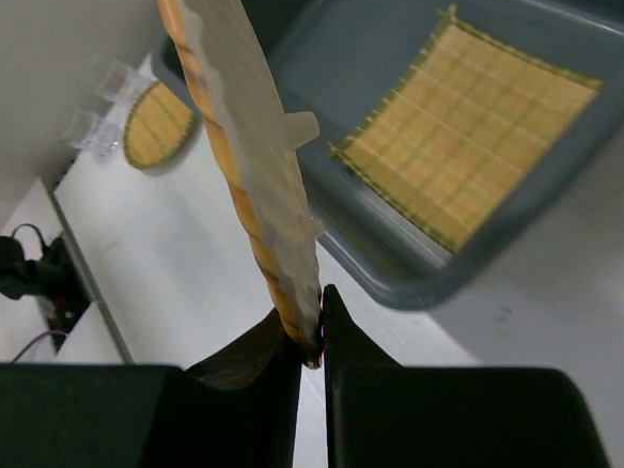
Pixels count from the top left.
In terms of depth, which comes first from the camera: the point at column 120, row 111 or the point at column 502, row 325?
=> The point at column 502, row 325
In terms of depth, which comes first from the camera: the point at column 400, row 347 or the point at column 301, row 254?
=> The point at column 301, row 254
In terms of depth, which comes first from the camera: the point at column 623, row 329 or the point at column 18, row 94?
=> The point at column 623, row 329
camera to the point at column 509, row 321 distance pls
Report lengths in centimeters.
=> ~38.2 centimetres
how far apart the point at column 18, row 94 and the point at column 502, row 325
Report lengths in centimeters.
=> ~91.9 centimetres
